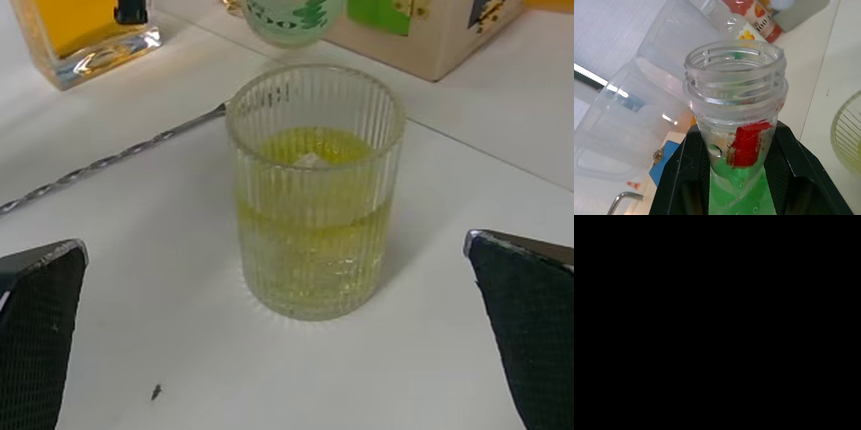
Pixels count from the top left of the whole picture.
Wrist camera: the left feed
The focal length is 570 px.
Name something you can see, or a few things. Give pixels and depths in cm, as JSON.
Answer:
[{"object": "square bottle", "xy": [72, 18], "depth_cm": 37.8}]

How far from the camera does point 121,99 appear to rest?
0.40 m

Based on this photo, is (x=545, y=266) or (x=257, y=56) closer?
(x=545, y=266)

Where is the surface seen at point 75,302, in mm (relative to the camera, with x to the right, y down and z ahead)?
(-36, 15, 94)

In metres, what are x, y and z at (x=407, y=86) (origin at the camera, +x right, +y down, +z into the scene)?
(0.079, -0.085, 0.392)

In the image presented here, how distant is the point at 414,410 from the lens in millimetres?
241

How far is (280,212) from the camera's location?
21.7 cm

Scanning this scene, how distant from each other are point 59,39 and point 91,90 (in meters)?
0.04

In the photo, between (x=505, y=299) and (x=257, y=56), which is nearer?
(x=505, y=299)

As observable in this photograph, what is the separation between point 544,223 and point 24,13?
34.9 centimetres

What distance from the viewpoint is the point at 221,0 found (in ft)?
1.58

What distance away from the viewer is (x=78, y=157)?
34.9 centimetres

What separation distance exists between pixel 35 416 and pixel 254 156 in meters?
0.14

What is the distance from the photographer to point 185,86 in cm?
40.4

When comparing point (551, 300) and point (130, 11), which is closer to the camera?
point (551, 300)

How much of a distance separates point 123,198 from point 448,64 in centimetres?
23.4

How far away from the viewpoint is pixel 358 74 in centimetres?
23.7

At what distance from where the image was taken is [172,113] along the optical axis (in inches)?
15.01
